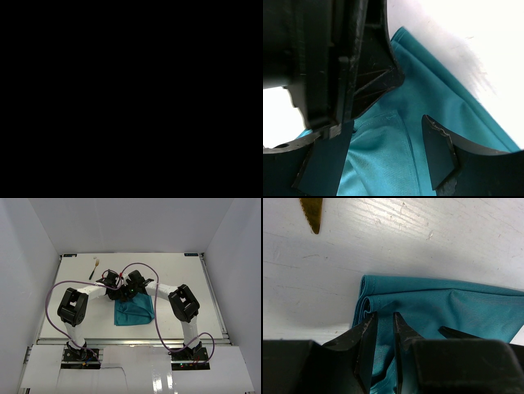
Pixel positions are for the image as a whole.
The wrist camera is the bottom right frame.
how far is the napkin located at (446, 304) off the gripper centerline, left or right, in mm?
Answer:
Approximately 65 mm right.
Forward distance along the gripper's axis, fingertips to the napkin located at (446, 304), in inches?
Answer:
0.8 in along the approach axis.
